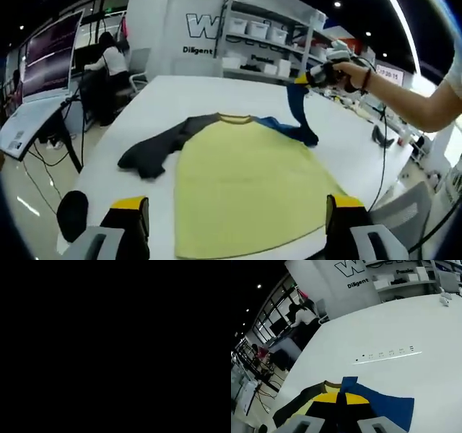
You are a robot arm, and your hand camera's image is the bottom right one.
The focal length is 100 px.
The blue sleeve seen at (385, 408) lies at roughly 19.8 centimeters from the camera.
The spot at (357, 327) lies at roughly 61.7 centimeters from the camera.
The collar seen at (328, 384) lies at roughly 35.8 centimeters from the camera.
